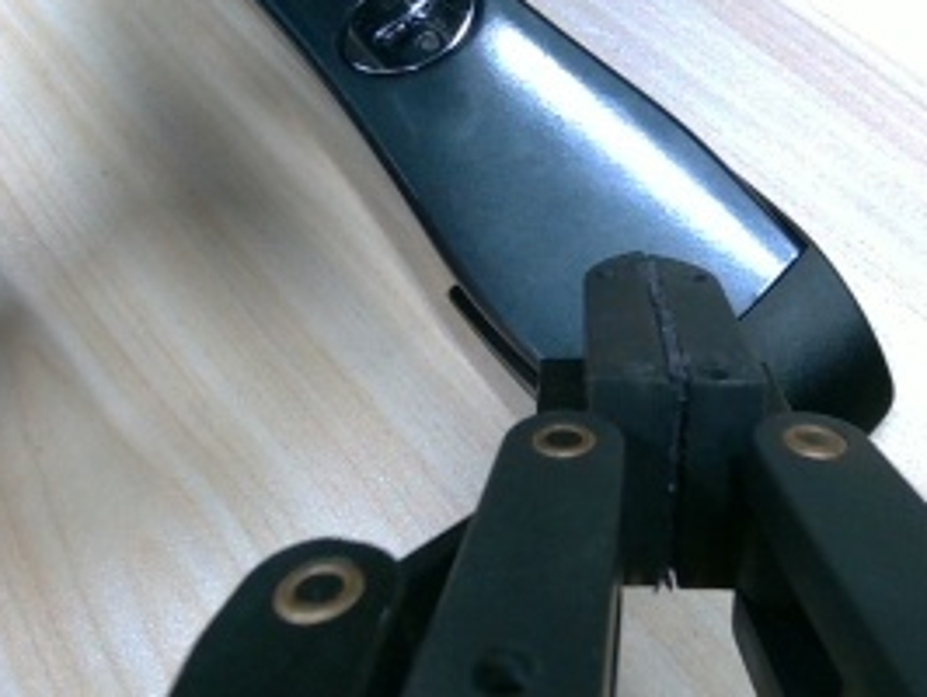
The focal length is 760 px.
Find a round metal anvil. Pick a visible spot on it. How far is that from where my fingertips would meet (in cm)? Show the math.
Where the fingertips would meet: at (637, 322), depth ≈ 11.2 cm
Round metal anvil: at (412, 26), depth ≈ 14.2 cm
Forward = object depth − fingertip depth = 14.2 − 11.2 = 3.0 cm
Right of the fingertips ≈ -4.0 cm
Down from the fingertips ≈ -5.4 cm
Distance = √(forward² + right² + down²) = √(3.0² + (-4.0)² + (-5.4)²) = 7.4 cm
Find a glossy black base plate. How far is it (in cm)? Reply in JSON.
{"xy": [573, 175], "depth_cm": 12.6}
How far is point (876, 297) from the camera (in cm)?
13.0
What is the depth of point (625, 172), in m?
0.125
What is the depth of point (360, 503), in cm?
12.3
